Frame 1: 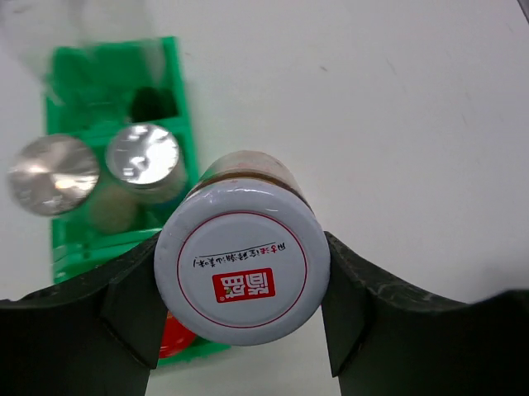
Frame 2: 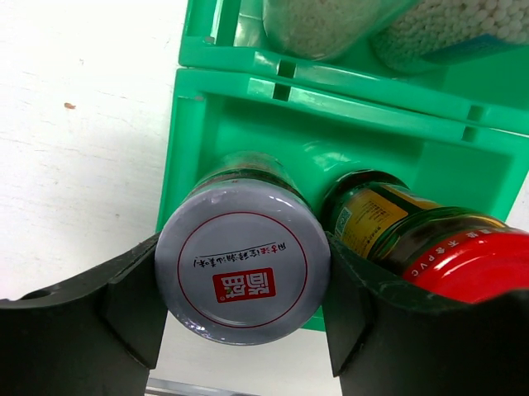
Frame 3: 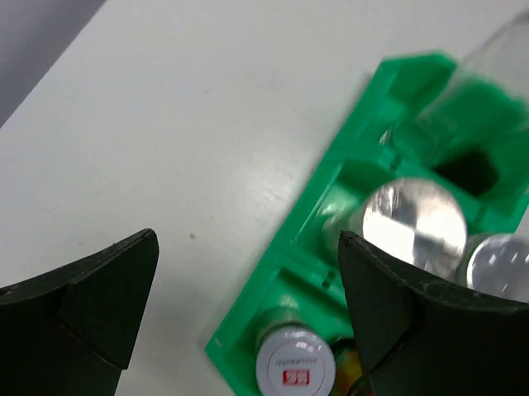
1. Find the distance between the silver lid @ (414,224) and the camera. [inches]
8.0 inches
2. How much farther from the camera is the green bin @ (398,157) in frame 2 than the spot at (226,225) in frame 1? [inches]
4.7 inches
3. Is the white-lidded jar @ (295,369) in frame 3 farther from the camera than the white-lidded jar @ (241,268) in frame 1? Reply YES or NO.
YES
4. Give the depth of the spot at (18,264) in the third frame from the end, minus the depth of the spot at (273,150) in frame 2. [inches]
6.3 inches
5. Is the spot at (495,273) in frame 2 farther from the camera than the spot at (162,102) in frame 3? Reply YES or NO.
NO
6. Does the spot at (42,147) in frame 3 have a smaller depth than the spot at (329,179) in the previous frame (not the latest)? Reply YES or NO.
NO
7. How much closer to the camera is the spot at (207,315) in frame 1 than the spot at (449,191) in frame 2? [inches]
3.0 inches
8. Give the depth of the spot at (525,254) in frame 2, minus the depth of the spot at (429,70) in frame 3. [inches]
-8.6 inches
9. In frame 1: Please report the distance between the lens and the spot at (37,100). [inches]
17.1 inches
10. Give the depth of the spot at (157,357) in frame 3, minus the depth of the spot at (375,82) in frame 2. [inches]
7.6 inches
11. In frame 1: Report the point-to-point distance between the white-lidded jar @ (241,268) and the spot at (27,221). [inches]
15.7 inches
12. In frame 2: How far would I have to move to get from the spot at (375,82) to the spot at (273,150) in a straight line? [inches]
3.6 inches
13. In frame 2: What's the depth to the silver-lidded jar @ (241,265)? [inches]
4.2 inches
